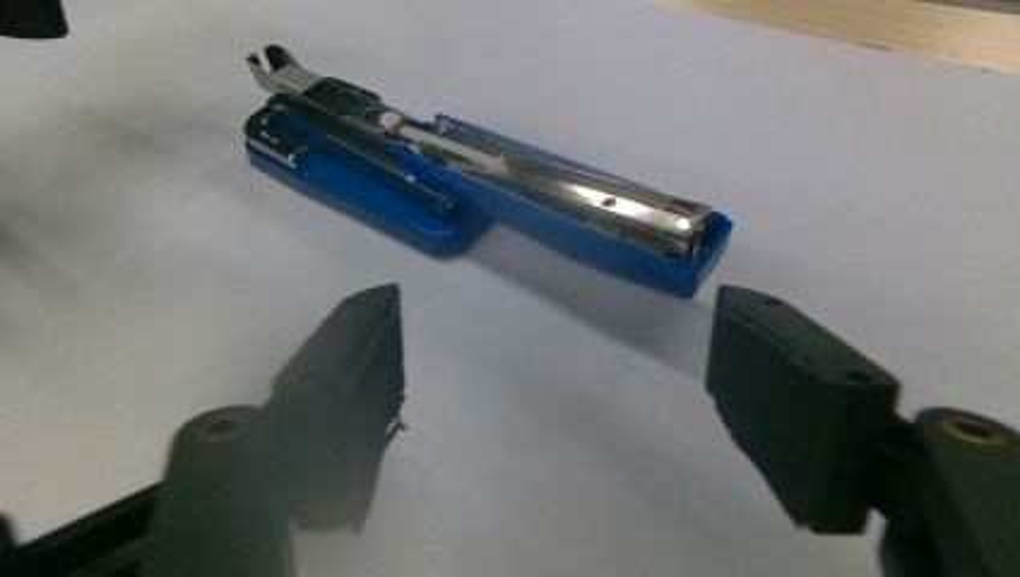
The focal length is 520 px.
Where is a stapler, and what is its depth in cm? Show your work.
Location: (482, 191)
Opposite edges: (448, 255), (493, 133)
Apparent span = √((493 - 448)² + (255 - 133)²) = 130 px
True span ≈ 4.5 cm
Distance = focal length × true span / apparent span = 520 × 4.5 / 130 = 18.0 cm
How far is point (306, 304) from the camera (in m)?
0.184
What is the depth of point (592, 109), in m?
0.237
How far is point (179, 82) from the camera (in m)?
0.301
